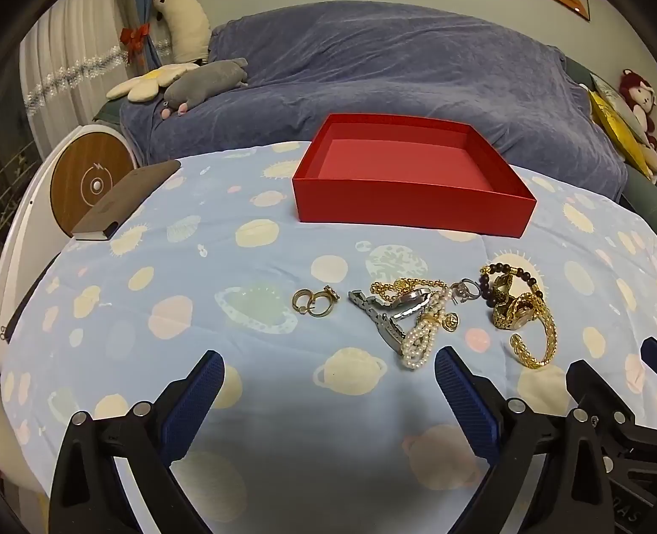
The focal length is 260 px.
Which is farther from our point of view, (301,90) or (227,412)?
(301,90)

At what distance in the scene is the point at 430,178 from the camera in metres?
0.313

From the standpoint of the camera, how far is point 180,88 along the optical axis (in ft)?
2.620

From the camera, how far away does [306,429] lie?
13.1 centimetres

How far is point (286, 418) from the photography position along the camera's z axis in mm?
136

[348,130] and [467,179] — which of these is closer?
[467,179]

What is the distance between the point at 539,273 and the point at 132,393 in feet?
1.218

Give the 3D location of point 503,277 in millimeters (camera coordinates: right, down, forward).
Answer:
(147, 7, 186)

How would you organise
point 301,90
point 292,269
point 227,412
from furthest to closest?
point 301,90 → point 292,269 → point 227,412

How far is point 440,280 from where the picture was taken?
199mm

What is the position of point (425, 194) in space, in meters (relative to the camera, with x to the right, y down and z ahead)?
(0.085, -0.065, 0.216)

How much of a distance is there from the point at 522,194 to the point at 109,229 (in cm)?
53.4

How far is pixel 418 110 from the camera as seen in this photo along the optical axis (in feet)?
2.235

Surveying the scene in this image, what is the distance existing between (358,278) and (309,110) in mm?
750

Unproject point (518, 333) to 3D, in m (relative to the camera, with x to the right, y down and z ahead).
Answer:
(0.145, 0.049, 0.158)

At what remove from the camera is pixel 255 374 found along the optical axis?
0.513 feet

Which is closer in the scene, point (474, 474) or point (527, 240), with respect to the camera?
point (474, 474)

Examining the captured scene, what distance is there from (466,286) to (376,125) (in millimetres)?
317

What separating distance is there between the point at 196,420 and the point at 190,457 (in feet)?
0.274

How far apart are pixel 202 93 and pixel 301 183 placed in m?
1.054

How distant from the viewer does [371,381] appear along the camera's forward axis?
5.87 inches

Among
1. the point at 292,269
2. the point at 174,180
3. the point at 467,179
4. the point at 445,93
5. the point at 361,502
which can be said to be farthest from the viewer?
the point at 445,93

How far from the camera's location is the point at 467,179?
309 millimetres
